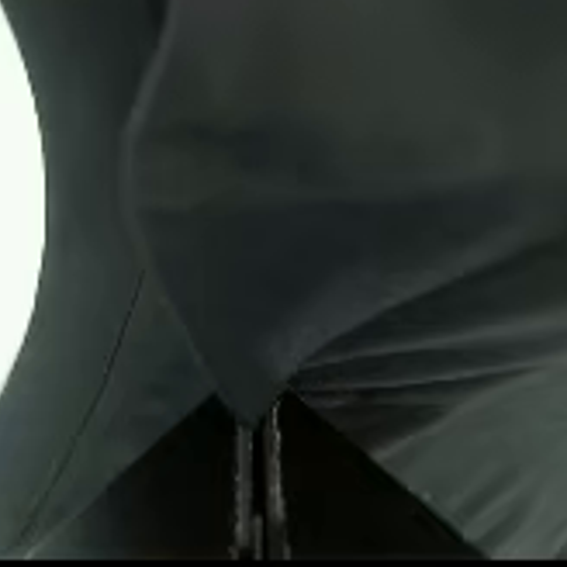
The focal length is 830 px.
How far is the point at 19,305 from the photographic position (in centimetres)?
19.0

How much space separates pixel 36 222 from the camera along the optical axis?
0.597ft

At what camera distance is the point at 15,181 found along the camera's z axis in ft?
0.573

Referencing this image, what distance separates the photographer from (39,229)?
18.3 cm

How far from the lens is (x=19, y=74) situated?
0.164m

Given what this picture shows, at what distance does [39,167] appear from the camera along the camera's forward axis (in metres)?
0.176

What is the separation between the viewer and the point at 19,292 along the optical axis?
188 millimetres
